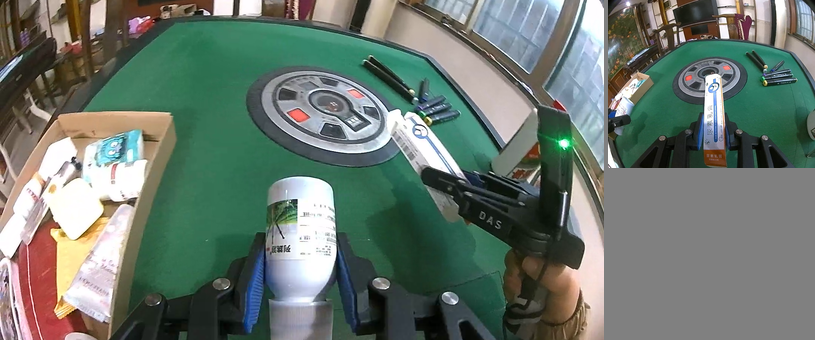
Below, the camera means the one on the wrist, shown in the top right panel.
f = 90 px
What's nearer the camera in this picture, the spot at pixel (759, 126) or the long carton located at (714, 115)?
the long carton located at (714, 115)
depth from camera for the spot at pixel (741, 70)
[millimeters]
around 256 millimeters
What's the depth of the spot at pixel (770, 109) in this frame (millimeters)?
around 146 millimeters
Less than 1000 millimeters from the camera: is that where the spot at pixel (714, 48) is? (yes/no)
yes
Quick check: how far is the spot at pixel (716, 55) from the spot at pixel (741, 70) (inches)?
around 6 inches
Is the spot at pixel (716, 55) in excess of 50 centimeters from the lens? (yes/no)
no
